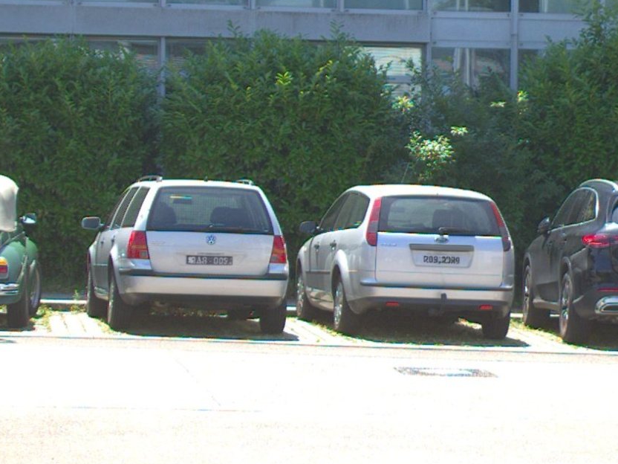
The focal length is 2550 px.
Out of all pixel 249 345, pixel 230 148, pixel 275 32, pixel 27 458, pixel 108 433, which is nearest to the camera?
pixel 27 458

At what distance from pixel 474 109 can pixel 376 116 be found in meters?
1.20

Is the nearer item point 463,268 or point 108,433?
point 108,433

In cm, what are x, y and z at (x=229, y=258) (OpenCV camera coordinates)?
(-75, 25, 2406)

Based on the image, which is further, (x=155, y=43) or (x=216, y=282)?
(x=155, y=43)

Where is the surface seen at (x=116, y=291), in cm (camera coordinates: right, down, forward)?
(-205, 62, 2710)

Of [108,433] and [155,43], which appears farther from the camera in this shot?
[155,43]

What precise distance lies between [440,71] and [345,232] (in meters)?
4.59

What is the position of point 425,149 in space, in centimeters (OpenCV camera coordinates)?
(140, -97, 3035)

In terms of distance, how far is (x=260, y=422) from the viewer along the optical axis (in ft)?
51.4

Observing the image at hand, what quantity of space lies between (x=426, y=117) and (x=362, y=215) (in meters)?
4.76

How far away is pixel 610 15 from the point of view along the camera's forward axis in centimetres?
3479

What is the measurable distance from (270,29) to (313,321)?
804cm

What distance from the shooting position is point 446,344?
23840 millimetres

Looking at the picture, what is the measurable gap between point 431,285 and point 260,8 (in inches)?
412

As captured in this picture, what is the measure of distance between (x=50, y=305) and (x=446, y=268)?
3.81 meters

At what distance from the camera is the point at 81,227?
30644 mm

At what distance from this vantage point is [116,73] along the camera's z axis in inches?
1217

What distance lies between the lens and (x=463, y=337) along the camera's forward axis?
25.0 metres

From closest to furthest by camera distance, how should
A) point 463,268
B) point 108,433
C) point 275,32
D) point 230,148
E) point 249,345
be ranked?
point 108,433
point 249,345
point 463,268
point 230,148
point 275,32

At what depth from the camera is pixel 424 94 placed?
30.0 m

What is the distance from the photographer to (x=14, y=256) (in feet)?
78.4

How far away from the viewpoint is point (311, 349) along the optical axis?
23.0 meters
